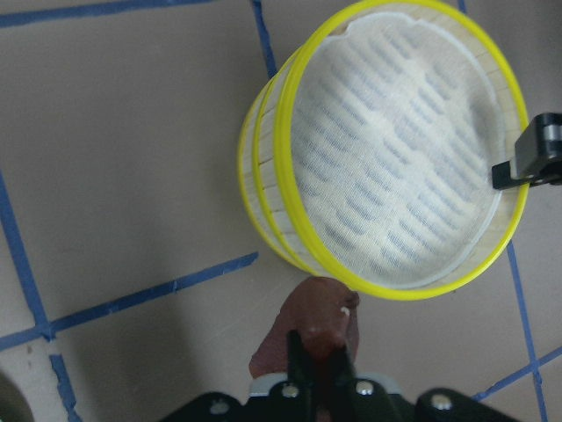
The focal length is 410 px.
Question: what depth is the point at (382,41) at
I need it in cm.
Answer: 31 centimeters

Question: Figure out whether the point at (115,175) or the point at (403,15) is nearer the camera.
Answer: The point at (403,15)

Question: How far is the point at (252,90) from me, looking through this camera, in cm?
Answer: 38 centimeters

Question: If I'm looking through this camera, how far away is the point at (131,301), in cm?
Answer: 35 centimeters

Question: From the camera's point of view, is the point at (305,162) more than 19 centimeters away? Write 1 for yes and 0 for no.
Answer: 1

